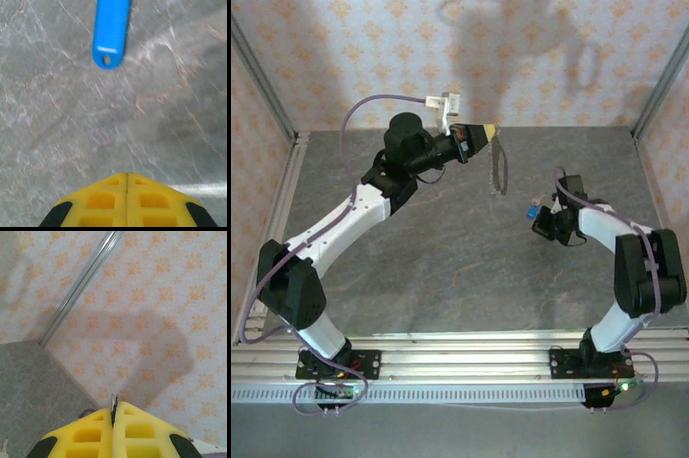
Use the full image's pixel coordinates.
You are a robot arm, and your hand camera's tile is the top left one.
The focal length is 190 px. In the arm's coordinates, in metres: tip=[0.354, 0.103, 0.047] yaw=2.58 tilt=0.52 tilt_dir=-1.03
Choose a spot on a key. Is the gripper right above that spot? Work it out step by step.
Key: at (111, 31)
Where the gripper would land: (149, 158)
Error right in the picture ≈ -0.022 m
Error up in the picture ≈ 0.077 m
Picture right, in the arm's axes = (cos(yaw), sin(yaw)) = (cos(2.58), sin(2.58)) = (-0.846, 0.533)
Picture up, in the arm's axes = (-sin(yaw), cos(yaw)) = (-0.533, -0.846)
Move = error right × picture right + error up × picture up = -0.022 × (-0.846, 0.533) + 0.077 × (-0.533, -0.846) = (-0.022, -0.077) m
New position = tip + move = (0.354, 0.103) + (-0.022, -0.077) = (0.332, 0.026) m
Length of the move = √((-0.022)² + (-0.077)²) = 0.080 m
Lined up (within 0.02 m)? 0.080 ≥ 0.02, so no
